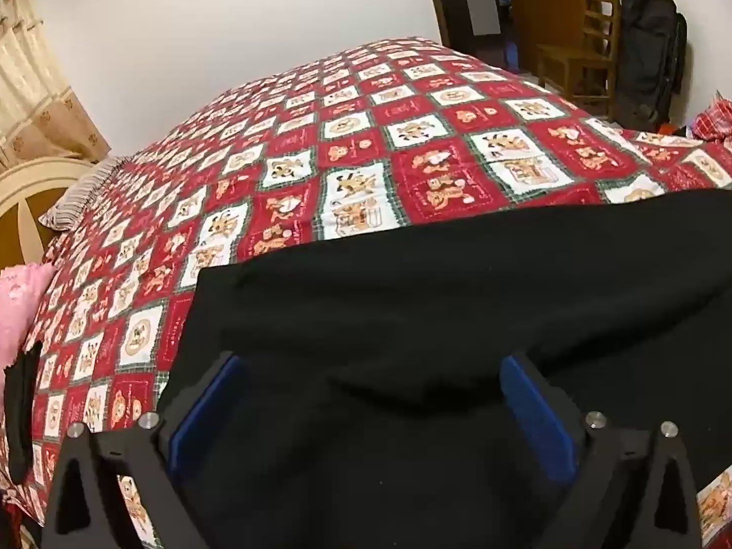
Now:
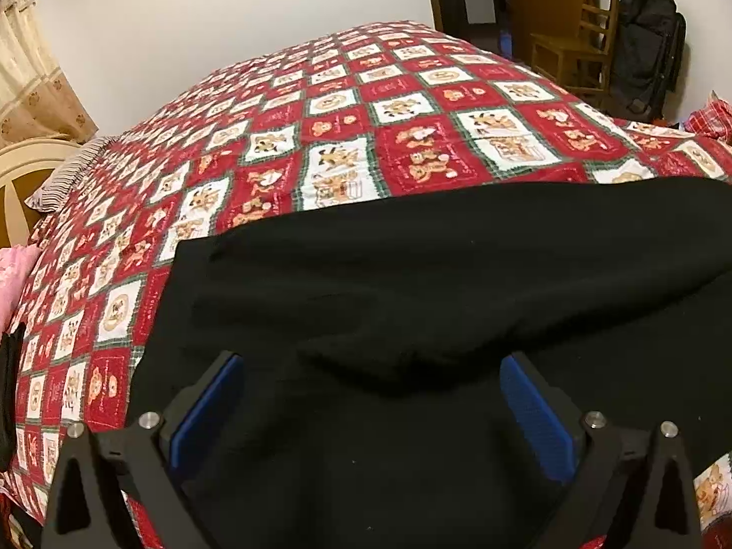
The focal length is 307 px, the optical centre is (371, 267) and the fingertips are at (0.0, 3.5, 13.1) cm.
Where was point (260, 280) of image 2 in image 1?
[285, 310]
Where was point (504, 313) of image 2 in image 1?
[519, 339]
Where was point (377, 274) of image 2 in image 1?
[399, 303]
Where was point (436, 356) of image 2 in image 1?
[457, 383]
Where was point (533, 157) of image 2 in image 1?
[547, 179]
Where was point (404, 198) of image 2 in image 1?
[423, 225]
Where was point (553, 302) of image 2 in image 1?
[566, 328]
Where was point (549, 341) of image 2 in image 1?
[561, 364]
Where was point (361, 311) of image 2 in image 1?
[382, 339]
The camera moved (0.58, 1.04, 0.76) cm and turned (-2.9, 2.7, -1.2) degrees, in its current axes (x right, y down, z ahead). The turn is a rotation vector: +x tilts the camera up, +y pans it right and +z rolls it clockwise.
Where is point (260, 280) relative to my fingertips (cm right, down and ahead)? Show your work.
In image 1: (285, 310)
Lens distortion: small
Corrected for the turn = (285, 310) rotated by (2.9, -2.7, 1.2) degrees = (269, 293)
Parallax in y = 293 − 280 = 13 px
Pixels from centre = 293 − 267 = 26 px
Depth = (focal length × move down − pixels from centre × move ahead) ÷ parallax = (307 × 1.04 − 26 × 0.76) ÷ 13 = (319.28 − 19.76) ÷ 13 = 299.52 ÷ 13 = 23.0 cm
Right of the camera ≈ -8.7 cm
Down from the camera ≈ 1.0 cm
From the fingertips = (right, down, depth) − fingertips = (-8.7, 1.0, 23.0) − (0.0, 3.5, 13.1) = (-8.7, -2.5, 9.9) cm
Between the fingers? no
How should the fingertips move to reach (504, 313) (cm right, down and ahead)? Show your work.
In image 1: (519, 339)
Lens distortion: too large to triangulate
Estimated depth ≈ 15.1 cm
Right of the camera ≈ 7.1 cm
Down from the camera ≈ 2.4 cm
From the fingertips = (right, down, depth) − fingertips = (7.1, 2.4, 15.1) − (0.0, 3.5, 13.1) = (7.1, -1.1, 2.0) cm
Between the fingers? no
